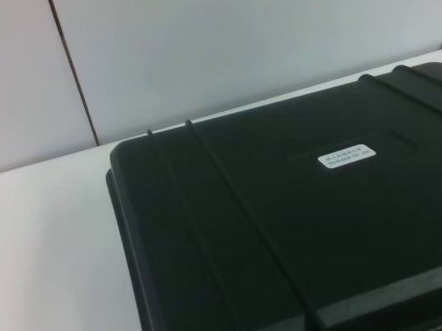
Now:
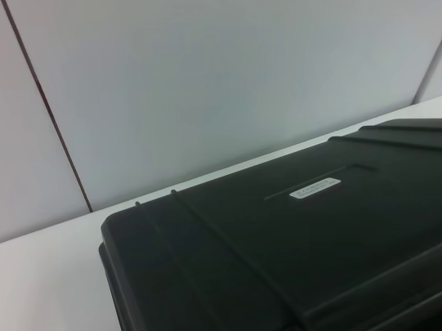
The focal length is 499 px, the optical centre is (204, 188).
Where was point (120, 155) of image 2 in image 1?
[131, 83]
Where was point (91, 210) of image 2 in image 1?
[97, 143]
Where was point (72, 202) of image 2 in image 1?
[78, 132]
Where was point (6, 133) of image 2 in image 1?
[10, 48]
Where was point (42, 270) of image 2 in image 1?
[47, 201]
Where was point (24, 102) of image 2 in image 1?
[31, 13]
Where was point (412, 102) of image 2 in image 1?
[440, 46]
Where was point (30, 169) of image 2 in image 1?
[36, 92]
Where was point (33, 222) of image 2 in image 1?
[38, 152]
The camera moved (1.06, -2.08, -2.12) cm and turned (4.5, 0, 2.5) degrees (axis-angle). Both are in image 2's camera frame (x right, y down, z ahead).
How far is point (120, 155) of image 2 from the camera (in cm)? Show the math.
Same point in image 1: (131, 83)
Lens distortion: small
With the camera's turn undone = (131, 83) rotated by (-4.5, 0, -2.5) degrees = (128, 127)
Shift in y = 127 − 155 = -28 px
Pixels from centre = 127 − 188 = -61 px
Depth = (focal length × move down − pixels from centre × move ahead) / shift = (499 × (-2.08) − (-61) × (-2.12)) / (-28) = (-1037.92 − 129.32) / (-28) = -1167.24 / (-28) = 41.7 cm
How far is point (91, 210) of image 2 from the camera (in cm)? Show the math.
Same point in image 1: (97, 143)
Lens distortion: small
With the camera's turn undone = (97, 143) rotated by (-4.5, 0, -2.5) degrees = (96, 187)
Shift in y = 187 − 210 = -23 px
Pixels from centre = 187 − 188 = -1 px
Depth = (focal length × move down − pixels from centre × move ahead) / shift = (499 × (-2.08) − (-1) × (-2.12)) / (-23) = (-1037.92 − 2.12) / (-23) = -1040.04 / (-23) = 45.2 cm
